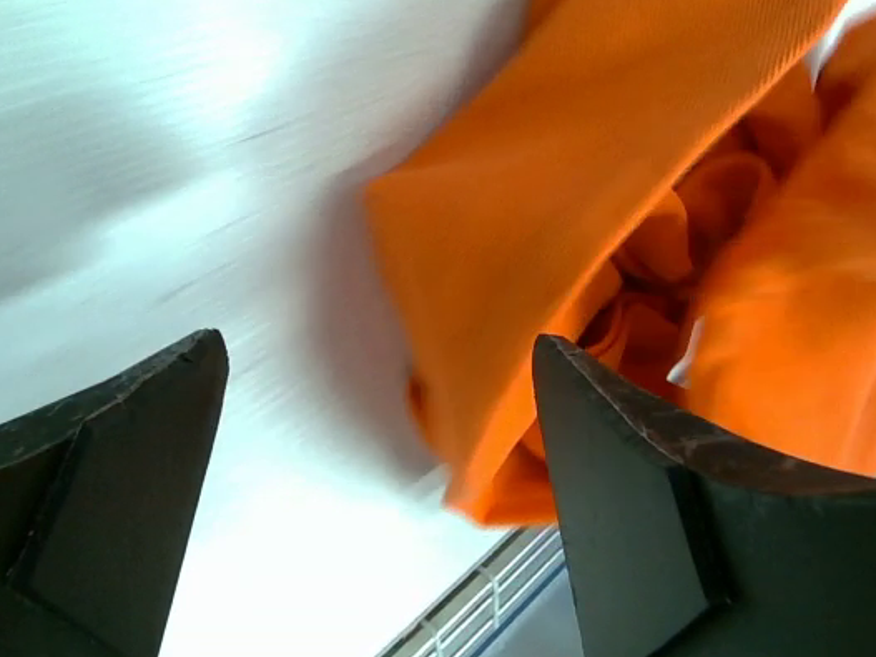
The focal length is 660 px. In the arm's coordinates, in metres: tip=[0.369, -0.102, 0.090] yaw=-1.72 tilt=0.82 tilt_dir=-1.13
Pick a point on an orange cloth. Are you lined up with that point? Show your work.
Orange cloth: at (654, 162)
Spot straight below the gripper: (224, 249)
Gap right in the image ≈ 0.107 m
Gap up in the image ≈ 0.024 m
Image right, in the arm's axes = (cos(yaw), sin(yaw)) = (cos(-1.72), sin(-1.72)) = (-0.149, -0.989)
Image up, in the arm's axes = (-sin(yaw), cos(yaw)) = (0.989, -0.149)
Move = gap right × image right + gap up × image up = 0.107 × (-0.149, -0.989) + 0.024 × (0.989, -0.149) = (0.008, -0.109) m
Target = tip + move = (0.369, -0.102) + (0.008, -0.109) = (0.377, -0.211) m
Distance to move = √(0.008² + (-0.109)²) = 0.109 m
Lined up (within 0.02 m)? 0.109 ≥ 0.02, so no
